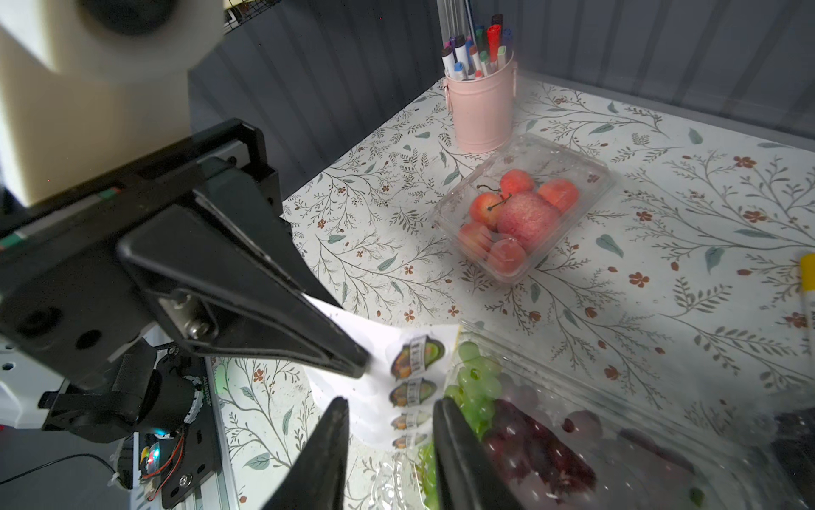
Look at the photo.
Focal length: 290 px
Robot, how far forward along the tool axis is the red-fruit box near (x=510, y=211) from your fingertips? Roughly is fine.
about 25 cm
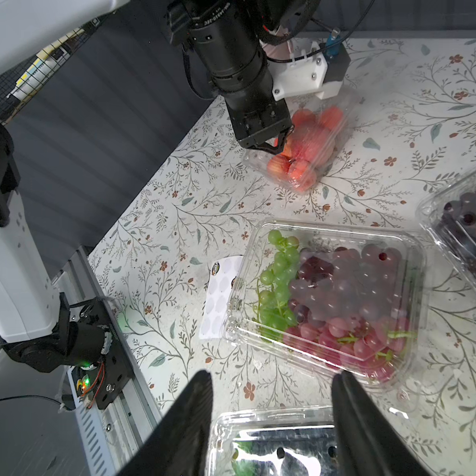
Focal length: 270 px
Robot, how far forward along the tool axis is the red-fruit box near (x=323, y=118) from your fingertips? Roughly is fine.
about 39 cm
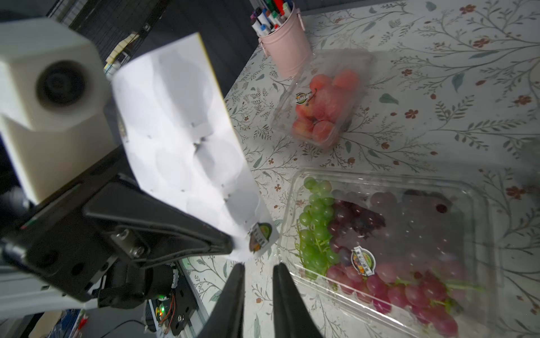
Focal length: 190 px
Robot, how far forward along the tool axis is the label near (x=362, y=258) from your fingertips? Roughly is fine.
about 7 cm
